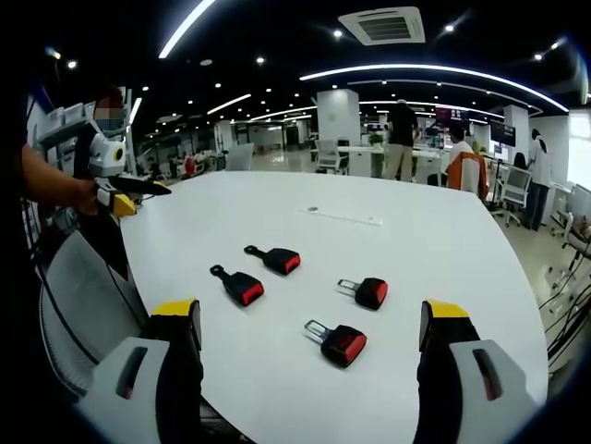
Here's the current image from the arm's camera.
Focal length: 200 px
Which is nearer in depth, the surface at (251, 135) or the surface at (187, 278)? The surface at (187, 278), by the look of it.
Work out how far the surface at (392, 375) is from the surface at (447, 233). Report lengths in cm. That's roughly 46.9 centimeters.
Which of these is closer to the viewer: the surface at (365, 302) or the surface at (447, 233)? the surface at (365, 302)
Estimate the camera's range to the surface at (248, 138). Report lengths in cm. 594.5 centimeters from the camera.
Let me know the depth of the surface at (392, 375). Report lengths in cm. About 17.1 centimeters.
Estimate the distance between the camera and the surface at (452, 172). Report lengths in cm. I'd say 183.9 centimeters.
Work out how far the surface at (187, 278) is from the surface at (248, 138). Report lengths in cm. It comes to 639.7 centimeters.
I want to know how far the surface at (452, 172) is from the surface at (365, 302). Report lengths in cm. That's roughly 243.6 centimeters.
